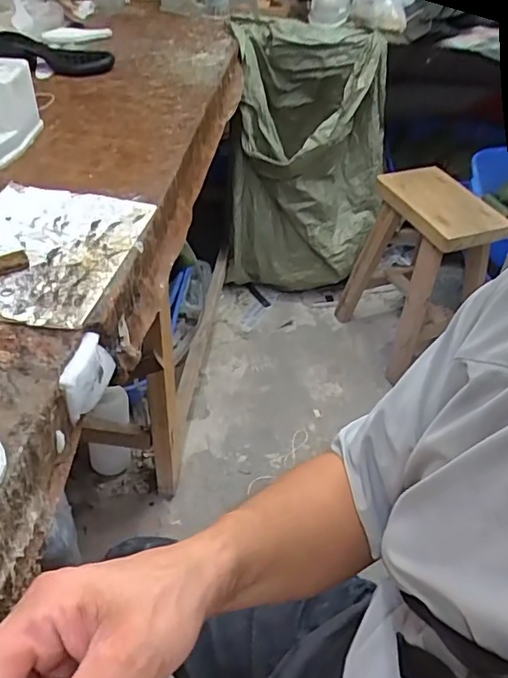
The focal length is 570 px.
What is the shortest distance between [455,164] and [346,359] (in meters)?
0.913

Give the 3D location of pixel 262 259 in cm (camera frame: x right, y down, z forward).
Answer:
(2.5, -23.4, 168.1)

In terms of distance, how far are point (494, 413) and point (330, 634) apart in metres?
0.328

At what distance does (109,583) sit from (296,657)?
34.2cm

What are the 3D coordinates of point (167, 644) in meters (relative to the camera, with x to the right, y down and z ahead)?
(-0.037, 0.129, 0.239)

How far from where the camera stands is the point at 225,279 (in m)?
1.680

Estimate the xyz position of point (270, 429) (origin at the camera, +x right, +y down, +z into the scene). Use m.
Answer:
(0.041, 0.223, 1.404)

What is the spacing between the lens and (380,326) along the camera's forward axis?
1.703 metres

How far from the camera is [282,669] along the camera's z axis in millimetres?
517

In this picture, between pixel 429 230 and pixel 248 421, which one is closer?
pixel 429 230

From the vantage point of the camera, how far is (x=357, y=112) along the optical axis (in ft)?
4.904

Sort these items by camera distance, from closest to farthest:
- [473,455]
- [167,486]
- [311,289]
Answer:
1. [473,455]
2. [167,486]
3. [311,289]

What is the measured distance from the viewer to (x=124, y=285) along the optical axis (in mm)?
716

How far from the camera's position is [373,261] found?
1538 mm

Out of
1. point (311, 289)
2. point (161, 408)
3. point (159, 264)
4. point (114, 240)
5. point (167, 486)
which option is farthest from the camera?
point (311, 289)

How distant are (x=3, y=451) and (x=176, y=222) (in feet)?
1.720

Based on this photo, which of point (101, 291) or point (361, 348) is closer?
point (101, 291)

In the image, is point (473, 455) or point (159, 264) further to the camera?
point (159, 264)

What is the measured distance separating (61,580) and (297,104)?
1537 millimetres

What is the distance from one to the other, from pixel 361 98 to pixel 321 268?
0.463 m

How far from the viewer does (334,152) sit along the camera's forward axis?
59.49 inches

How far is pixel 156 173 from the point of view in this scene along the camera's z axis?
2.983 ft

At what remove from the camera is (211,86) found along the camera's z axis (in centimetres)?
117.0
